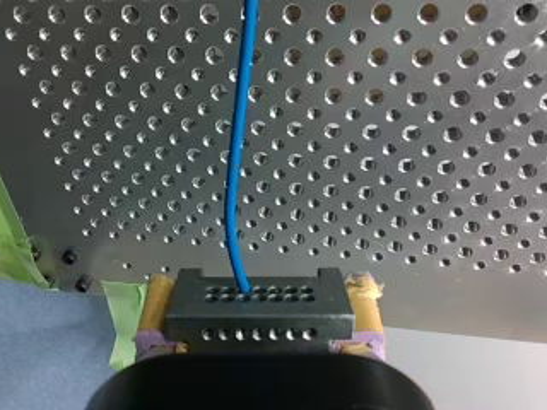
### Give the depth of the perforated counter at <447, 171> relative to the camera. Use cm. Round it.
Approximately 28cm

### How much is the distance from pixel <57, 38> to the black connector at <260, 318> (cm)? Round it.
Approximately 23cm

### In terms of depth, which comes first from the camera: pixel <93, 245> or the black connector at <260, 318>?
The black connector at <260, 318>

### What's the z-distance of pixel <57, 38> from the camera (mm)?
Approximately 267mm

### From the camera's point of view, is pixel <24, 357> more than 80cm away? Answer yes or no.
No

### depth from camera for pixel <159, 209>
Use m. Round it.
Approximately 0.33m

